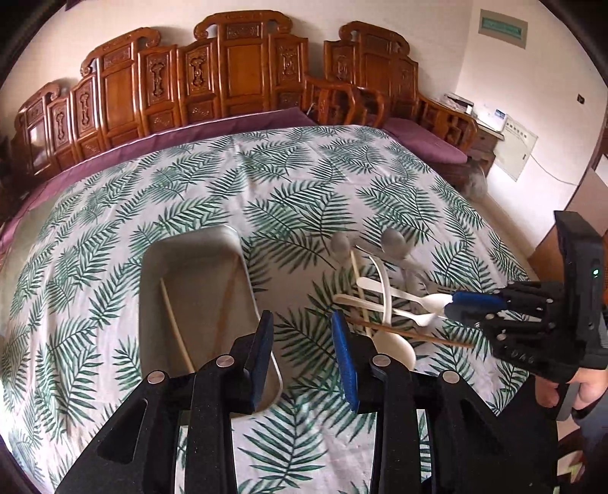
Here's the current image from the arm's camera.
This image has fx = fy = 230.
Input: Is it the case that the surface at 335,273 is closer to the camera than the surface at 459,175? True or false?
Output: true
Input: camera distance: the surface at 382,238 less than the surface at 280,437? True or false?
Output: false
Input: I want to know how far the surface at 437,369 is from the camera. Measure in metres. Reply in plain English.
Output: The depth is 0.221 m.
